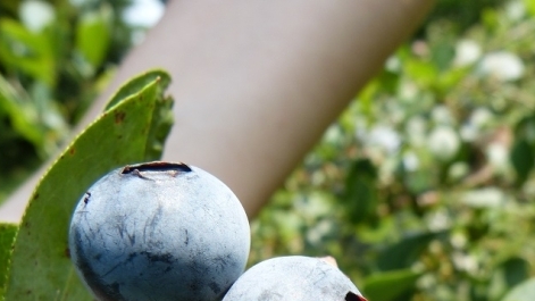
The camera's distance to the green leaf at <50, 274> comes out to 12.8 centimeters.
